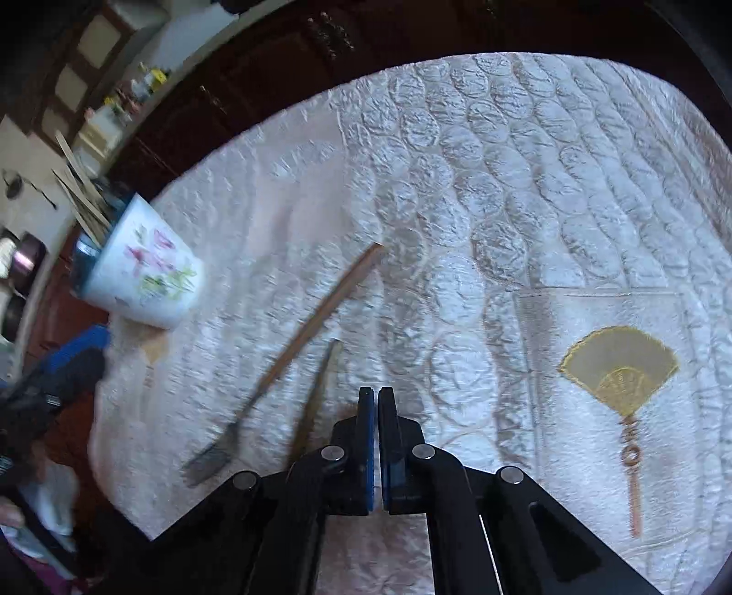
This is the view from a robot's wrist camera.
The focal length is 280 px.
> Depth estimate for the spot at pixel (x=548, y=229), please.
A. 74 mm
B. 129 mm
B
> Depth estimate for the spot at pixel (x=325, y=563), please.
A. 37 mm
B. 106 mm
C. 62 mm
B
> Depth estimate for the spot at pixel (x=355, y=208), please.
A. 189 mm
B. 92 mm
A
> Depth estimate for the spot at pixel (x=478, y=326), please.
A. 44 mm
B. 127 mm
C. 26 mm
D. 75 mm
B
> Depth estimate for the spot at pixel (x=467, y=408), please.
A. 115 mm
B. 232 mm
A
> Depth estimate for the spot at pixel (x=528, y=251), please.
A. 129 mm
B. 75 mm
A
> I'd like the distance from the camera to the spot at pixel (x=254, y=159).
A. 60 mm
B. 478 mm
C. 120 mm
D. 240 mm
D
